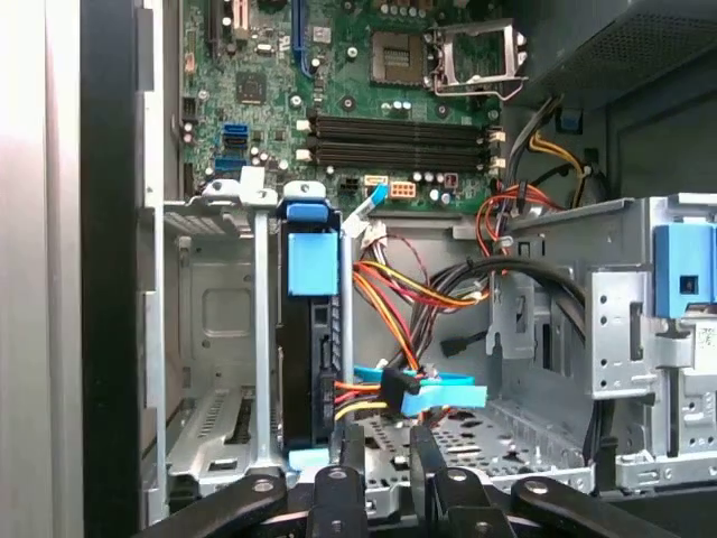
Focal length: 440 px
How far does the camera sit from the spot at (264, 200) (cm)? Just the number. 18.4
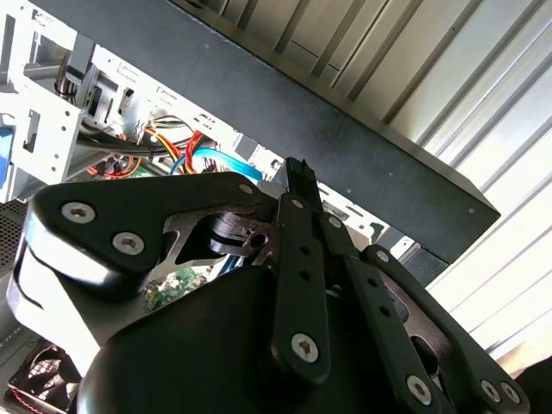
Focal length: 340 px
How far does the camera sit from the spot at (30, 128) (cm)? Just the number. 20.1
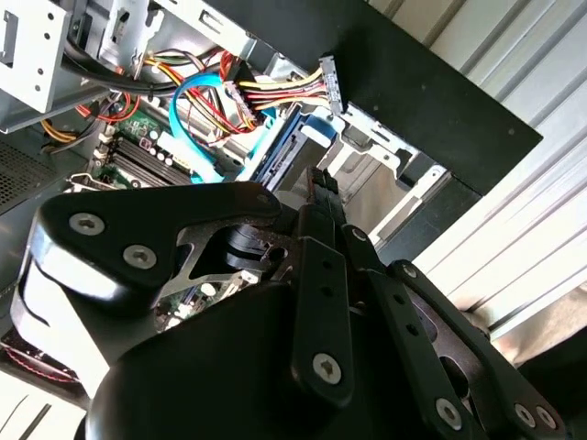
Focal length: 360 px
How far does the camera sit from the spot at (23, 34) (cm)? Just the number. 18.2
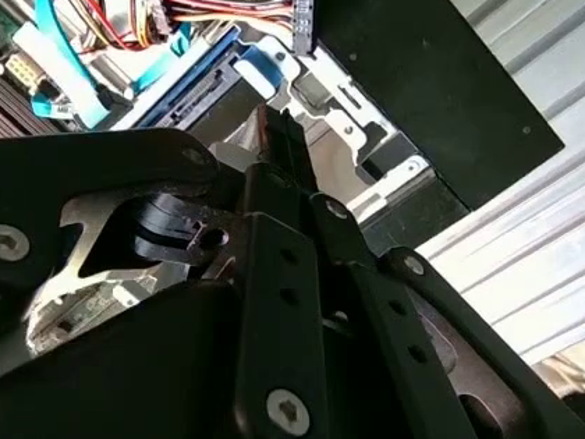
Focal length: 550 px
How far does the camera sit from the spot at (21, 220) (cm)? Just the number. 7.5
